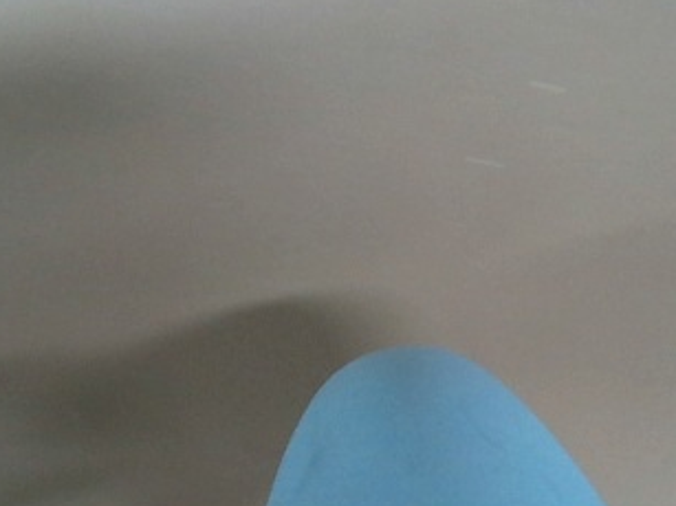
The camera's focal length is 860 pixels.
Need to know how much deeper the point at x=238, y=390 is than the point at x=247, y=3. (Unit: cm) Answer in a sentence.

Depth difference is 3.9 cm.

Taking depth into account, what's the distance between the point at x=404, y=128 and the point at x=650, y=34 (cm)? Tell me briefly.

Roughly 9.2 cm.

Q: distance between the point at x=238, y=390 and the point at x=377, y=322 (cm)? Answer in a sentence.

I get 5.5 cm.

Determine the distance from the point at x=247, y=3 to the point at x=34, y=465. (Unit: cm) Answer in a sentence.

They're about 16.5 cm apart.

